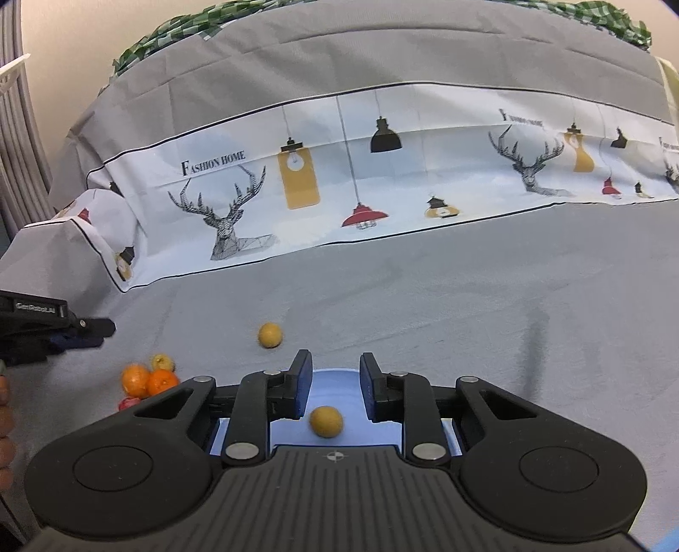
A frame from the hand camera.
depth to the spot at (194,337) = 37 cm
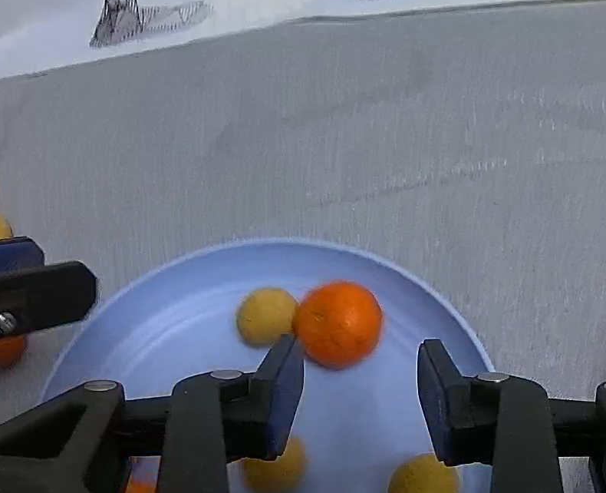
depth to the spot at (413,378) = 24 cm
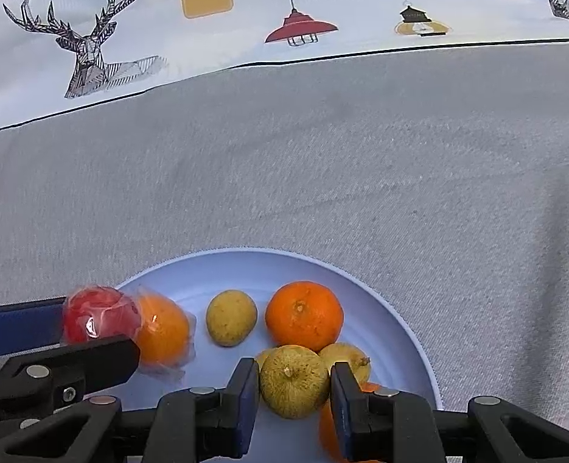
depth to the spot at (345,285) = 23 cm
